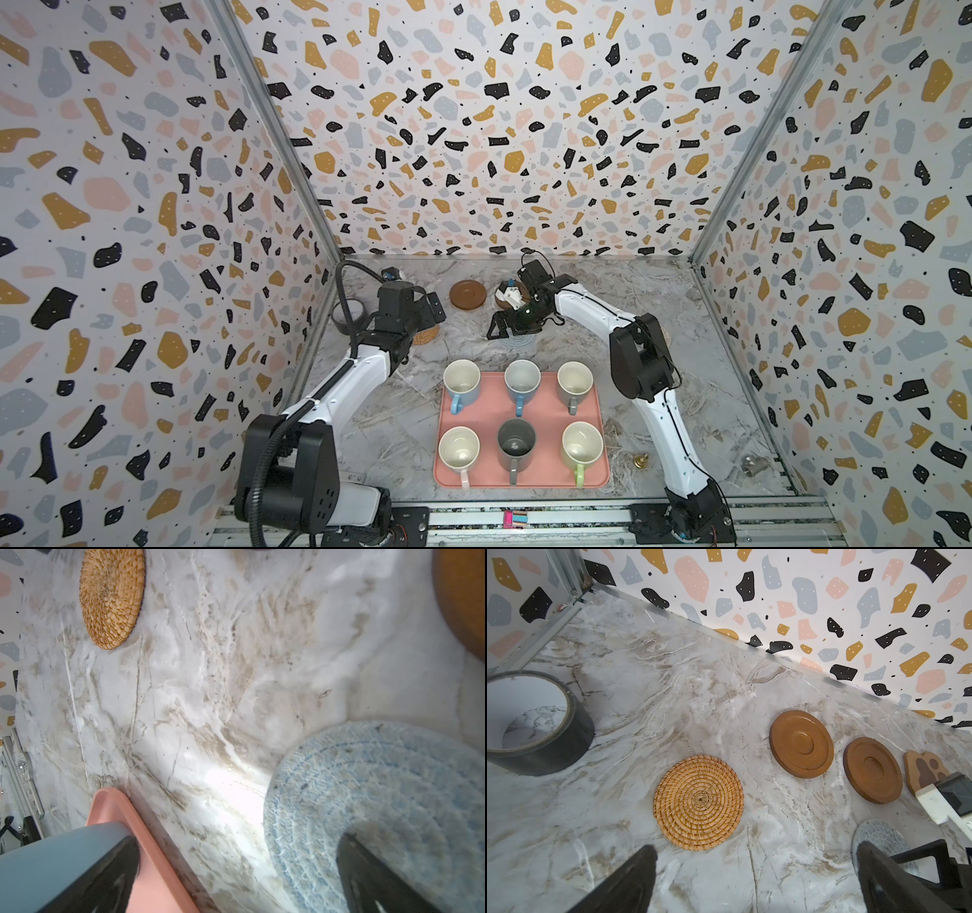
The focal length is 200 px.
How far forward is the rattan coaster near (698, 802), measured from the fingertips along where the gripper points, in cm? Tell me briefly.

Something like 13.3 cm.

Do we move right or left to line up with the rattan coaster near (698, 802)? Tell me briefly.

Left for the rattan coaster near (698, 802).

